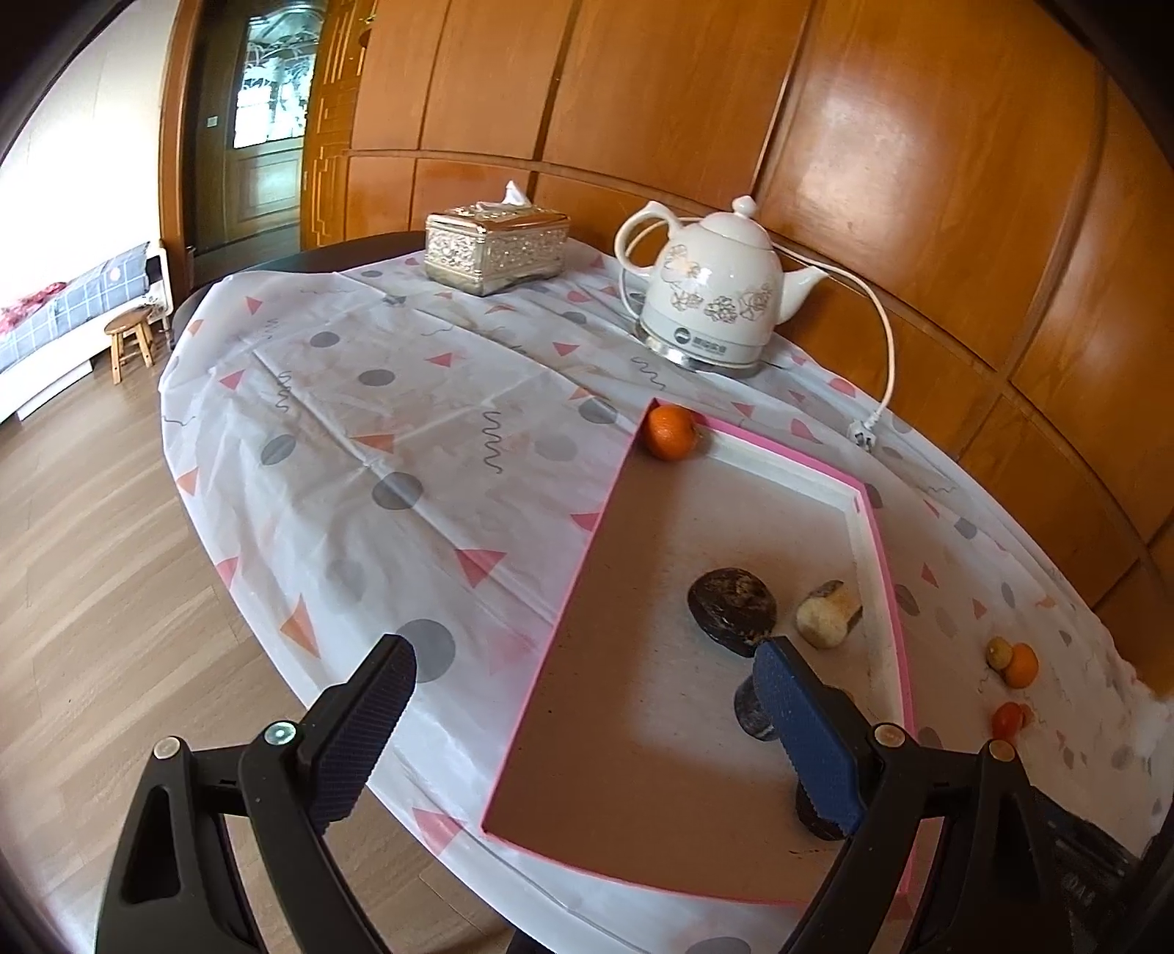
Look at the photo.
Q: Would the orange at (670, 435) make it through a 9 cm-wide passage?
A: Yes.
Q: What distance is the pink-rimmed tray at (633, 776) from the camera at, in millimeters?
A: About 159 mm.
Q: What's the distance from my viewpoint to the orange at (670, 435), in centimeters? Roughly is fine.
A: About 29 cm.
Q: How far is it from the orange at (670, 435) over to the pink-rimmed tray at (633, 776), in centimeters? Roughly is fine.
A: About 21 cm.
